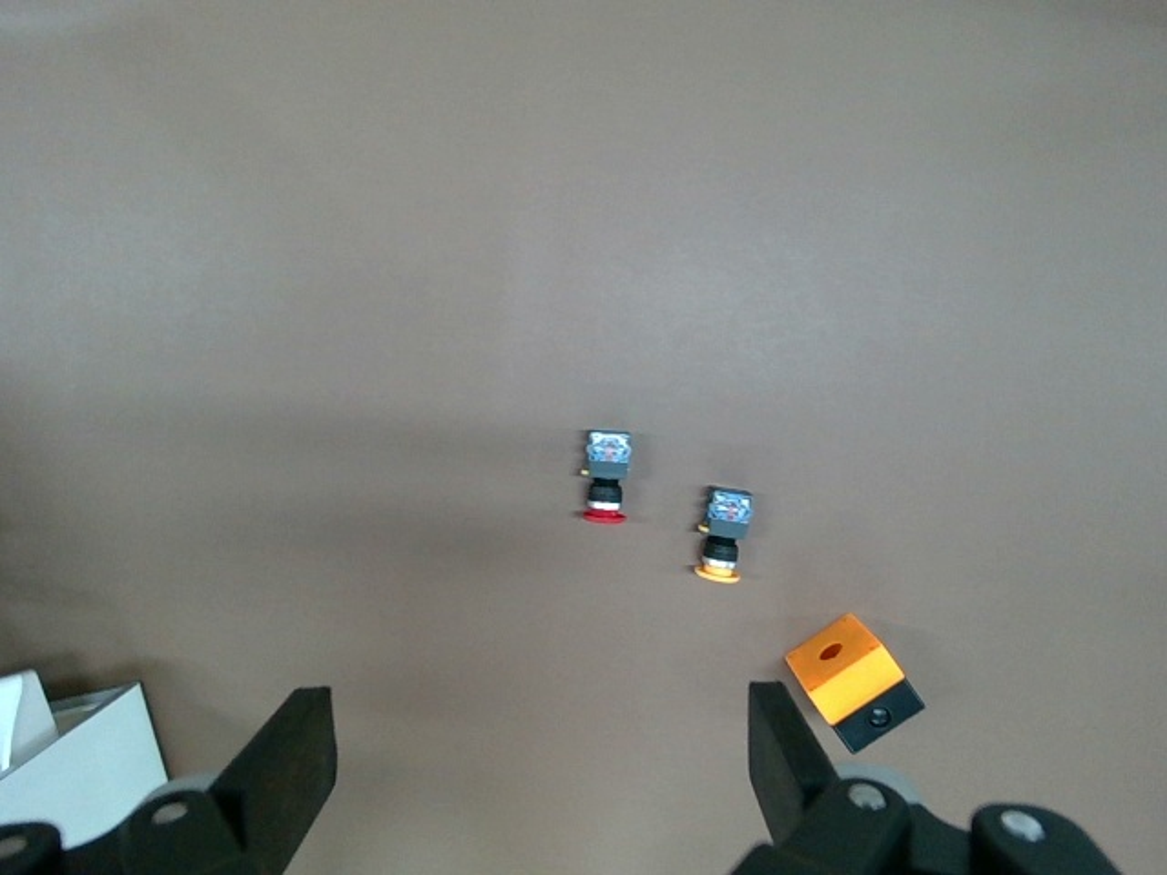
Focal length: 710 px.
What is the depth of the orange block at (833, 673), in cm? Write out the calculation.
Physical size: about 7.3 cm
Edge pixels: (806, 692), (882, 642)
Apparent size = sqrt((882 - 806)^2 + (692 - 642)^2) = 91 px
Distance = focal length * physical size / apparent size = 710 * 7.3 / 91 = 57.0 cm
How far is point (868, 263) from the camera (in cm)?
58.9
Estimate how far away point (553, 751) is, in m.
0.648
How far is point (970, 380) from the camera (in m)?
0.599
